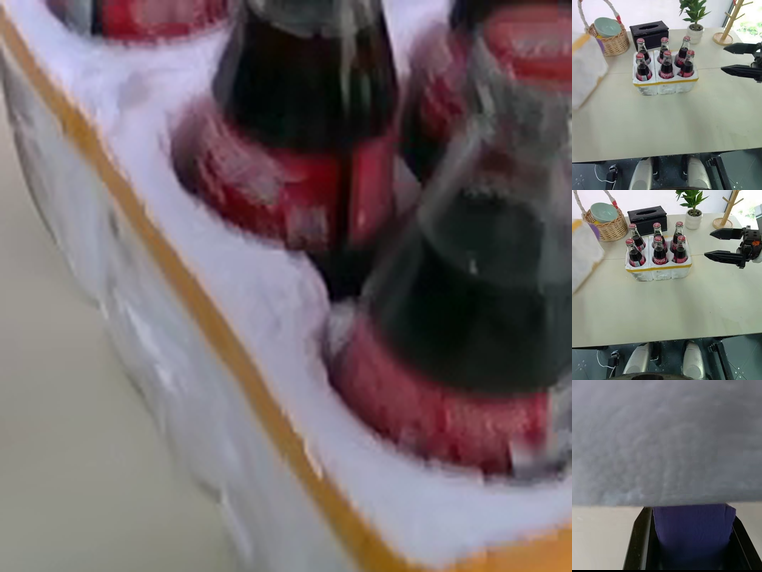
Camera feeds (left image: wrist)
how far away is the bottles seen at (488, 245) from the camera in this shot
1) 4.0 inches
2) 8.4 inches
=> 2
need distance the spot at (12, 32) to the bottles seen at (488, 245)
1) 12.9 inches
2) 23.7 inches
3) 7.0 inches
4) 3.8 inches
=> 3
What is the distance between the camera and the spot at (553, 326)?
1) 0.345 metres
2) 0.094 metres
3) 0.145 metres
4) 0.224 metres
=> 4
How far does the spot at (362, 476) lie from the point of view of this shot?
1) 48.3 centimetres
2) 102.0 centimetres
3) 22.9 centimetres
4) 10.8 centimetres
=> 3
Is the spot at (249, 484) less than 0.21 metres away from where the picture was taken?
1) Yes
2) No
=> 2
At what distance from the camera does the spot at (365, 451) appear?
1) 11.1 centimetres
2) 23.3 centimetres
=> 2
